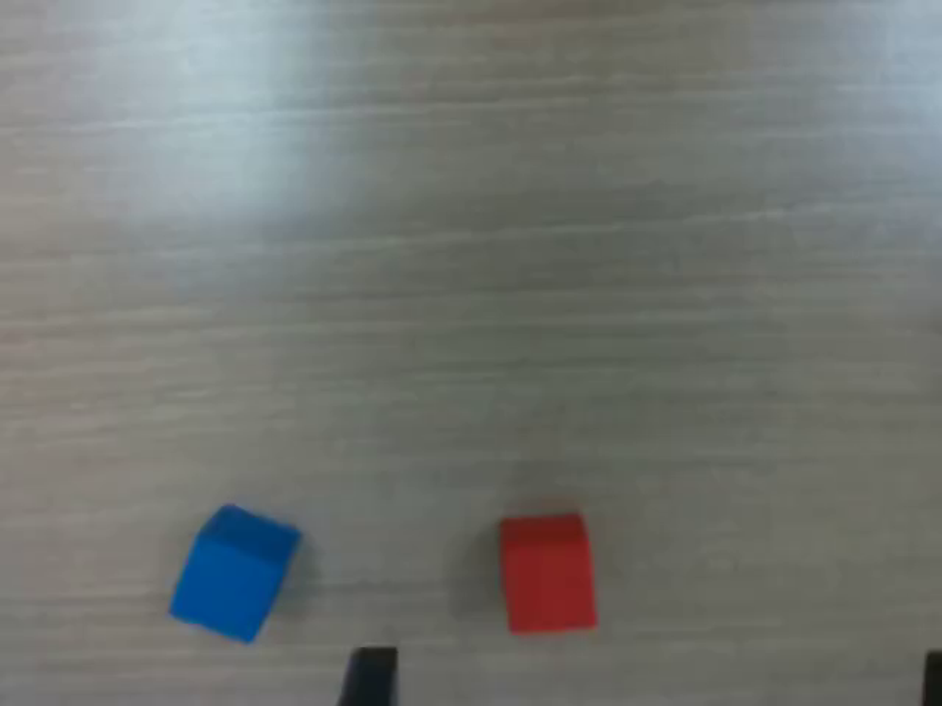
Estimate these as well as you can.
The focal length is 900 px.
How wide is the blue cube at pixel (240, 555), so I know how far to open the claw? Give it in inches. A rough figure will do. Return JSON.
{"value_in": 1}
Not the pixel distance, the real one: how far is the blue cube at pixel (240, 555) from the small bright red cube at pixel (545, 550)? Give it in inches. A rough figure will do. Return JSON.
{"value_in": 3}
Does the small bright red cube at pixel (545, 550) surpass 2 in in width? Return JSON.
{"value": false}
